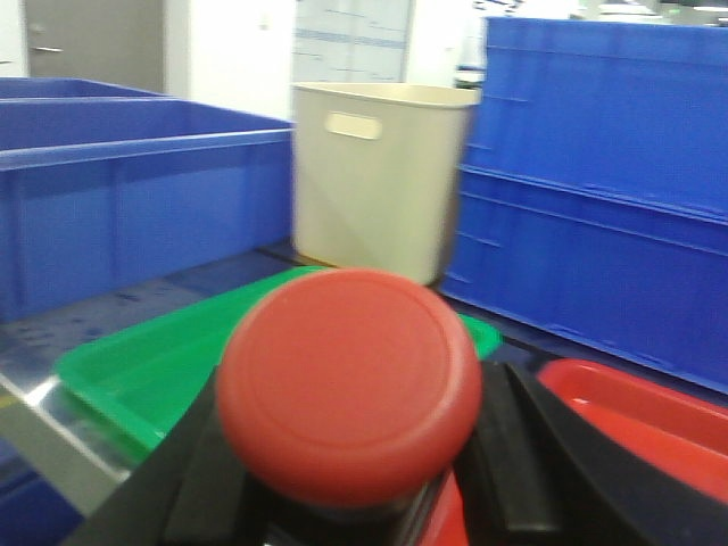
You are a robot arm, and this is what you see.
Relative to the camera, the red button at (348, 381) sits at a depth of 0.083 meters.
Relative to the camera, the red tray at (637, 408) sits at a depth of 0.489 meters.
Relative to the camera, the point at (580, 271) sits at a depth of 0.597 meters.
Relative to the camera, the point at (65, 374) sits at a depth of 0.438 meters.
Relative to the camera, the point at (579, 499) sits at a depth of 0.075 meters.
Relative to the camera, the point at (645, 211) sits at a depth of 0.546 meters.
